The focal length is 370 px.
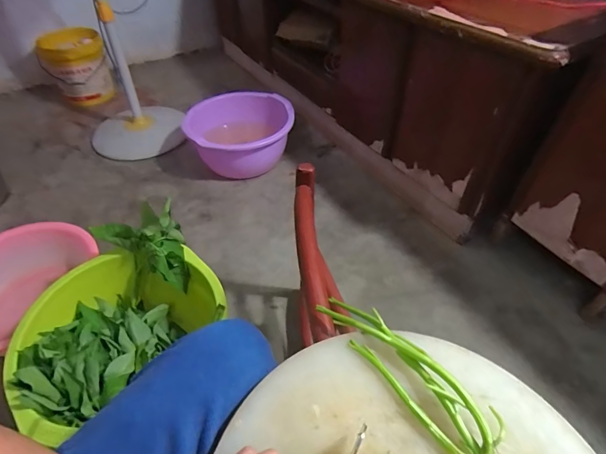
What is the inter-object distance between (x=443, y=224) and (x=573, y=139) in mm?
378

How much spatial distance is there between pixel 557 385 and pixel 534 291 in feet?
0.75

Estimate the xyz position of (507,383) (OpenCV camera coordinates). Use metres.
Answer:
(0.214, 0.165, 0.410)

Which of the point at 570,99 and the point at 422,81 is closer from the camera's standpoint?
the point at 570,99

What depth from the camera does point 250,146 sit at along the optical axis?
1147mm

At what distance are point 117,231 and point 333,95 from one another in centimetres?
97.0

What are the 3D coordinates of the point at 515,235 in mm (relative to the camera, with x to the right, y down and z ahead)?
(567, 22, 1033)

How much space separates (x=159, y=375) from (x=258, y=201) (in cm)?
85.7

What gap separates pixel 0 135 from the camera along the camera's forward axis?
1489 millimetres

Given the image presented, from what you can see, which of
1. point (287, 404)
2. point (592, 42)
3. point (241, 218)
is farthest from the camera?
point (241, 218)

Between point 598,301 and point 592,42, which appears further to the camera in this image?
point 598,301

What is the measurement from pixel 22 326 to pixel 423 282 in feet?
3.02

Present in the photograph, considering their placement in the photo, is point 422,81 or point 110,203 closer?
point 422,81

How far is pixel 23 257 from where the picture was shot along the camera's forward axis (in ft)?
3.05

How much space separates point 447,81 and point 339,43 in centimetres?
51.6

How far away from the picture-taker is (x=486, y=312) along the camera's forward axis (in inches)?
37.67

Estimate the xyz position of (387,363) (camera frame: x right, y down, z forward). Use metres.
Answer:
(0.092, 0.151, 0.421)

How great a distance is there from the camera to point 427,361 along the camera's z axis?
40.3 cm

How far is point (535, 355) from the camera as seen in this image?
863mm

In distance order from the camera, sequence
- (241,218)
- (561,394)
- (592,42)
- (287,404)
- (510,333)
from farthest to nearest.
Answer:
(241,218), (510,333), (561,394), (592,42), (287,404)

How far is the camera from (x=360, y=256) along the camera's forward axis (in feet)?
3.44

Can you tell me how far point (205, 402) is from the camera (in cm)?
39.3

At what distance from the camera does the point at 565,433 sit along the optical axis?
1.245 feet
